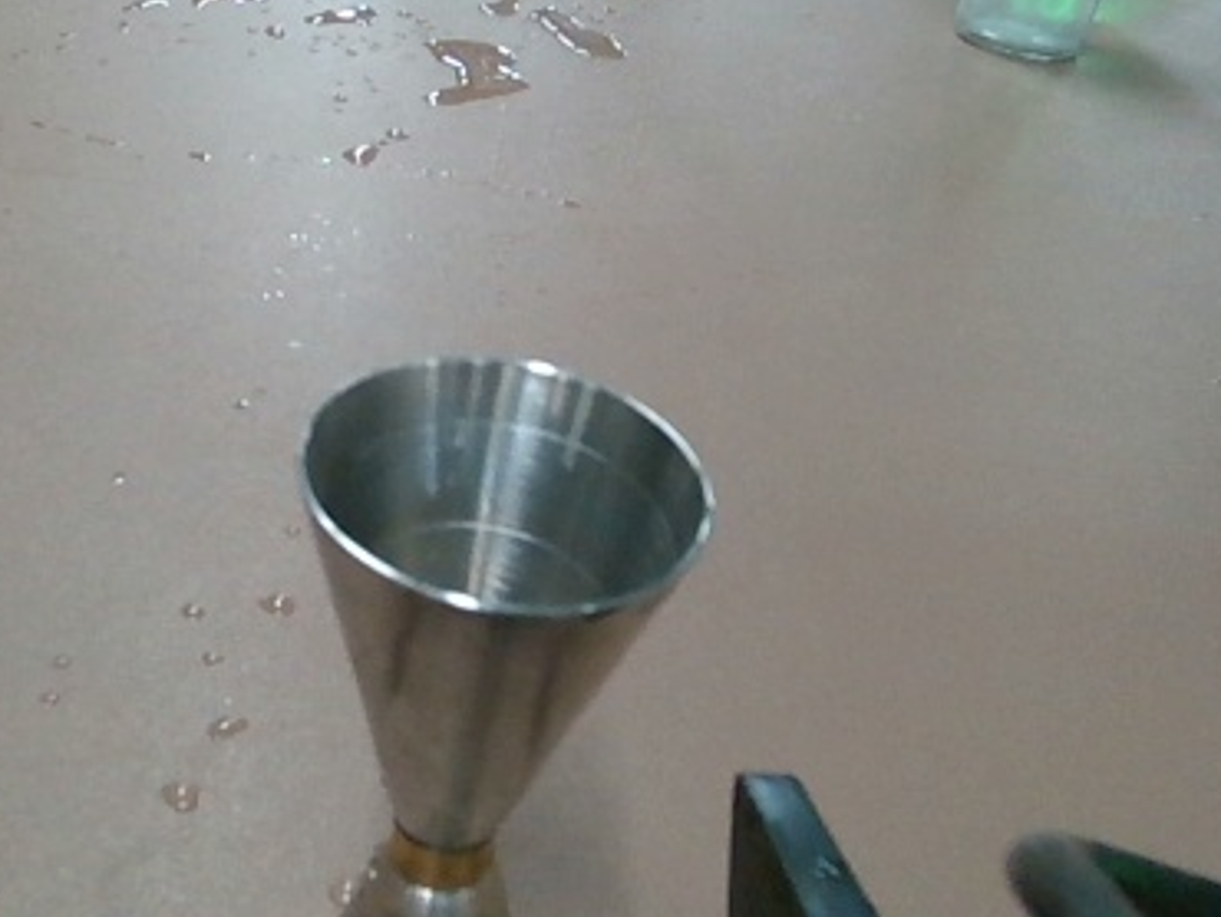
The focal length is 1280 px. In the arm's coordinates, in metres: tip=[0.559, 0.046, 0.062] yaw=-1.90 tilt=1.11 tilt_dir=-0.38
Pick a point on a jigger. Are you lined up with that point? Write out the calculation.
Jigger: pixel (493, 803)
Where the gripper would land, going straight down: (355, 837)
Offset right in the image ~ 0.017 m
Offset up in the image ~ -0.001 m
Image right, in the arm's axes = (cos(yaw), sin(yaw)) = (cos(-1.90), sin(-1.90)) = (-0.323, -0.946)
Image up, in the arm's axes = (-sin(yaw), cos(yaw)) = (0.946, -0.323)
Move = offset right * image right + offset up * image up = 0.017 * (-0.323, -0.946) + (-0.001) * (0.946, -0.323) = (-0.006, -0.016) m
Target = tip + move = (0.559, 0.046) + (-0.006, -0.016) = (0.553, 0.030) m
Distance to move = sqrt((-0.006)**2 + (-0.016)**2) = 0.017 m
Lined up (within 0.02 m)? 0.017 < 0.02, so yes
